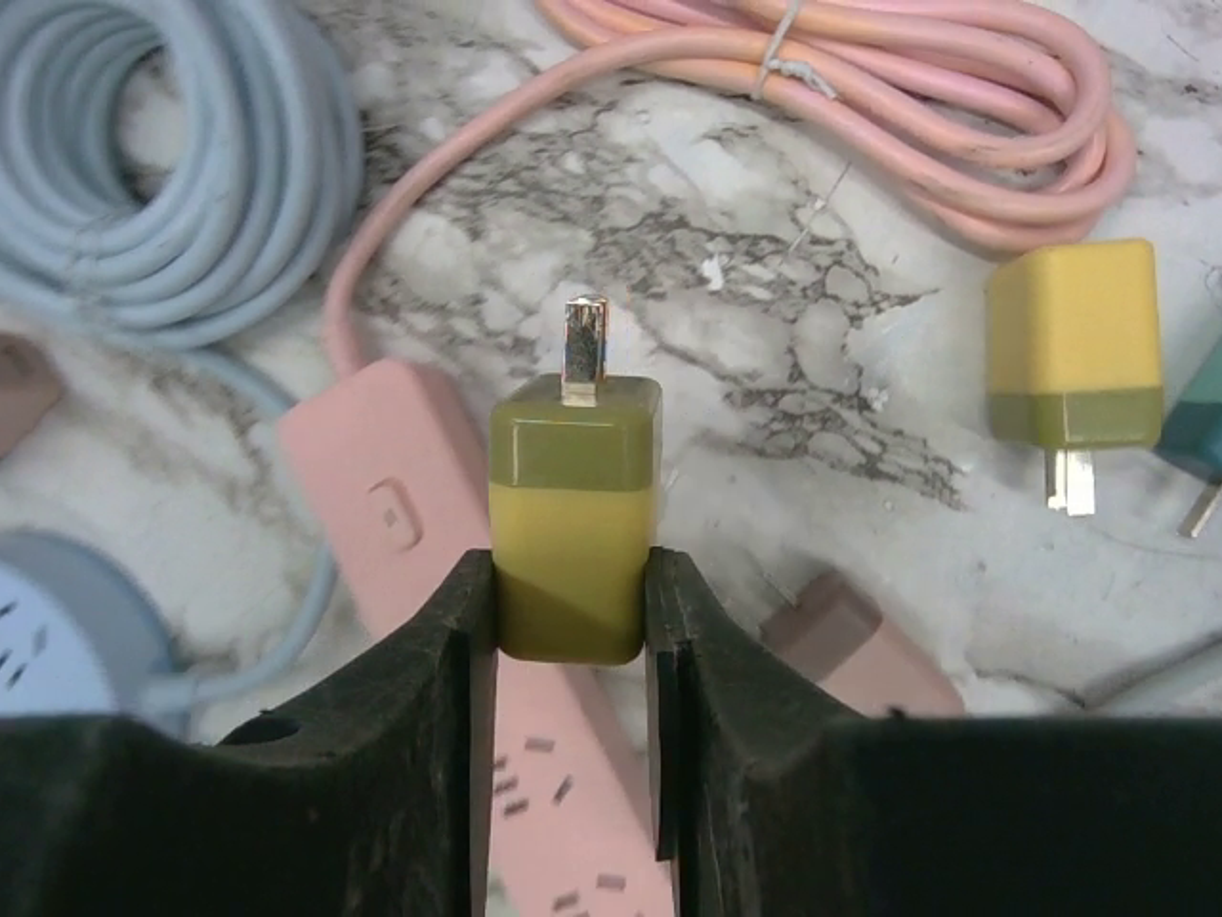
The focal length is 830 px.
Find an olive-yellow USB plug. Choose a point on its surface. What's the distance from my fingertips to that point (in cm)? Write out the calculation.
Where the fingertips would meet: at (578, 566), depth: about 14.9 cm
Olive-yellow USB plug: at (573, 453), depth: about 13.0 cm
Forward = object depth - fingertip depth = 13.0 - 14.9 = -1.9 cm
Right of the fingertips: about 0.0 cm
Down from the fingertips: about -2.0 cm
Straight-line distance = sqrt(forward^2 + right^2 + down^2) = sqrt((-1.9)^2 + 0.0^2 + (-2.0)^2) = 2.8 cm
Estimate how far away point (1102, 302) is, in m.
0.175
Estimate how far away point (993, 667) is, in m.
0.226
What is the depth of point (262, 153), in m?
0.200
